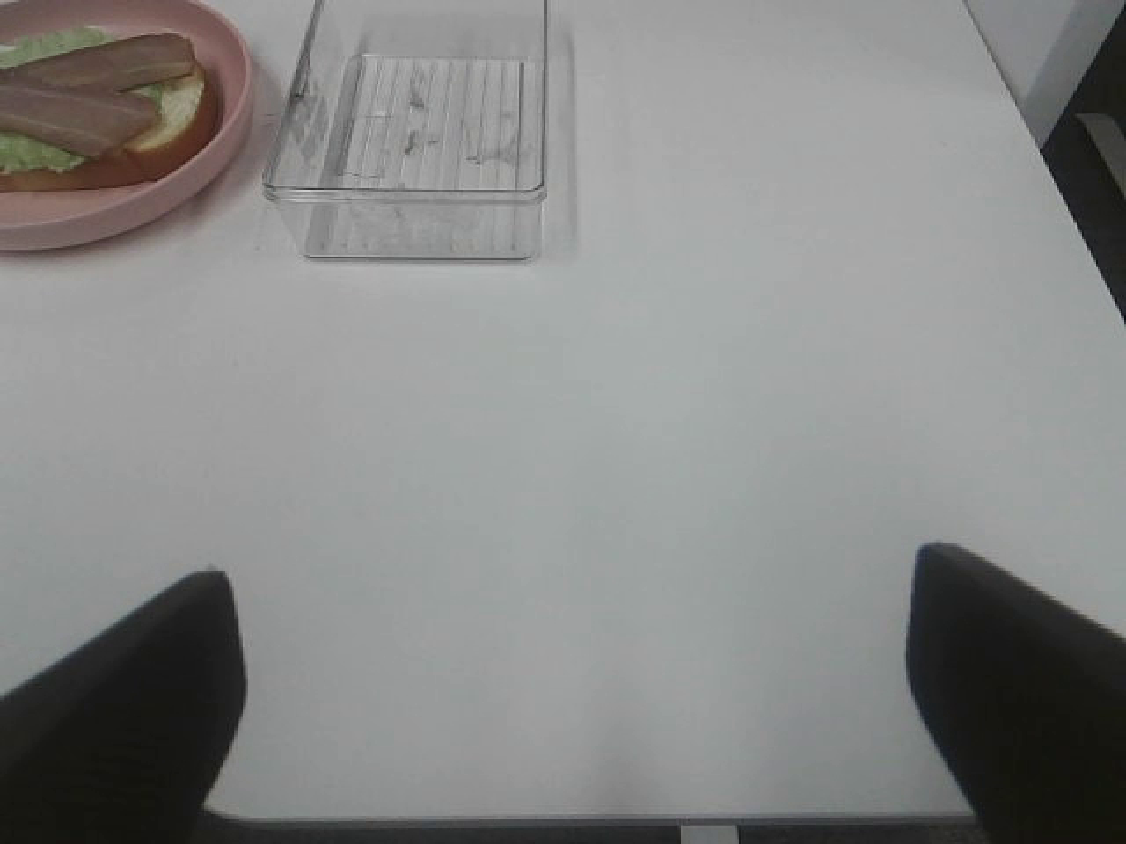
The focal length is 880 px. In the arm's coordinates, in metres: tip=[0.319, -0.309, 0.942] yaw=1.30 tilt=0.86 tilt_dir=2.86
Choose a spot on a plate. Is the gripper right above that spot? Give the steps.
Plate: at (53, 218)
Spot straight below the gripper: (539, 774)
Error right in the picture: about -0.231 m
Error up in the picture: about 0.246 m
Picture right, in the arm's axes = (cos(yaw), sin(yaw)) = (cos(1.30), sin(1.30)) = (0.267, 0.964)
Picture up, in the arm's axes = (-sin(yaw), cos(yaw)) = (-0.964, 0.267)
Move = error right * picture right + error up * picture up = -0.231 * (0.267, 0.964) + 0.246 * (-0.964, 0.267) = (-0.299, -0.157) m
New position = tip + move = (0.319, -0.309) + (-0.299, -0.157) = (0.020, -0.466) m
Distance to move = sqrt((-0.299)^2 + (-0.157)^2) = 0.338 m
Lined up (within 0.02 m)? 0.338 >= 0.02, so no
